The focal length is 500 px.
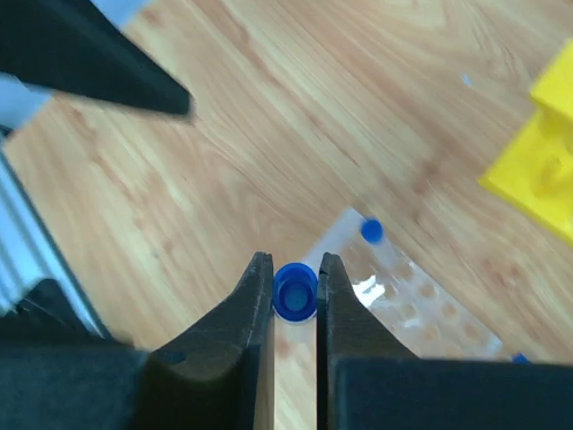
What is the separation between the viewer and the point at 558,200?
0.315m

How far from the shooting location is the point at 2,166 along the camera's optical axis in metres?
0.512

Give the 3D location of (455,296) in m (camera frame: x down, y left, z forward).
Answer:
(0.057, -0.119, 0.341)

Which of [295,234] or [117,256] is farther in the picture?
[117,256]

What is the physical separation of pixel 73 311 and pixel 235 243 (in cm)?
16.0

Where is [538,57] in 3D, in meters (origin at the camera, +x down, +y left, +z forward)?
(-0.117, -0.187, 0.350)

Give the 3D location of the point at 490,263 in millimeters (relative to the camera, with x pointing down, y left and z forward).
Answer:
(34, -143, 336)

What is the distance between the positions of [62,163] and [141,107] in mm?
337

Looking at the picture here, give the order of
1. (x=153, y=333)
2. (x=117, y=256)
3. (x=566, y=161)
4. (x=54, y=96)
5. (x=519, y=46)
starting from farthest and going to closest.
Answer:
(x=54, y=96)
(x=117, y=256)
(x=153, y=333)
(x=519, y=46)
(x=566, y=161)

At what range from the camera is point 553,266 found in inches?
12.66

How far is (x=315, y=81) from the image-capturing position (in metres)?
0.411

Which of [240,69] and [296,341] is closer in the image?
[296,341]

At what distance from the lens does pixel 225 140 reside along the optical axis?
1.413 ft

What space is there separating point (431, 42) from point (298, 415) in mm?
303

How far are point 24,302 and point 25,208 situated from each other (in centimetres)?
9.3

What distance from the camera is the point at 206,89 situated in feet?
1.468

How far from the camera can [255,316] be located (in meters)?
0.096

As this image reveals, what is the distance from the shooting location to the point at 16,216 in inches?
19.35

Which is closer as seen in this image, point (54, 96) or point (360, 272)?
point (360, 272)

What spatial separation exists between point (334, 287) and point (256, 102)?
337mm

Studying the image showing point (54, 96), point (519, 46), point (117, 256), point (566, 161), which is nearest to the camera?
point (566, 161)

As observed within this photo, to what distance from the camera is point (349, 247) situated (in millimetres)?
366

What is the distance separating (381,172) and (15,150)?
14.64 inches
